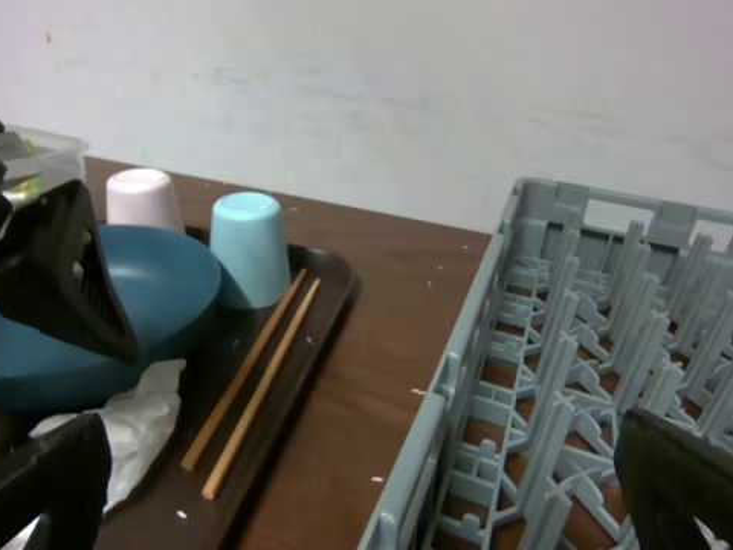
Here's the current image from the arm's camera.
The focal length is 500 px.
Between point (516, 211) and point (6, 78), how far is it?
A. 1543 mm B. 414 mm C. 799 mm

C.

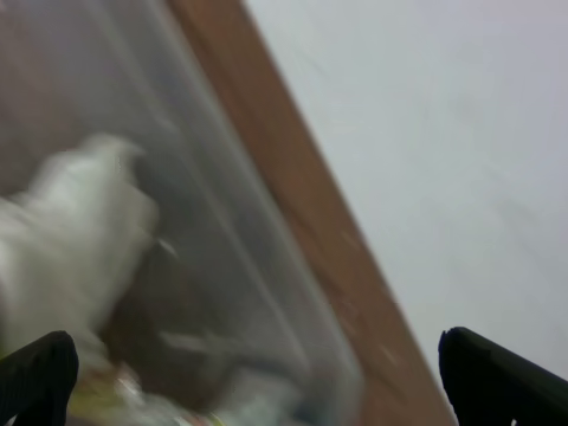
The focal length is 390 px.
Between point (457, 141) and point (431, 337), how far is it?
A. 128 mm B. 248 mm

B.

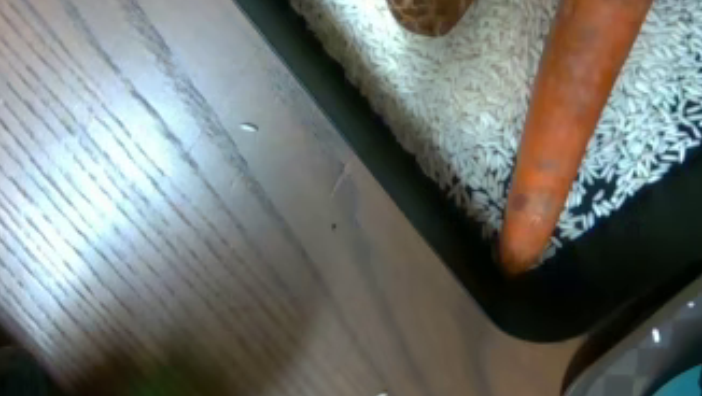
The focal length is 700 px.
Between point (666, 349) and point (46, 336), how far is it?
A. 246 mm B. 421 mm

A.

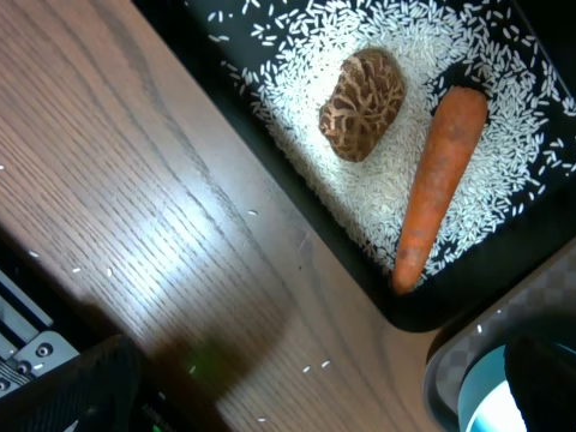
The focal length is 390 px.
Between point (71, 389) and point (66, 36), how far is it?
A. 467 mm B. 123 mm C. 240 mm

C.

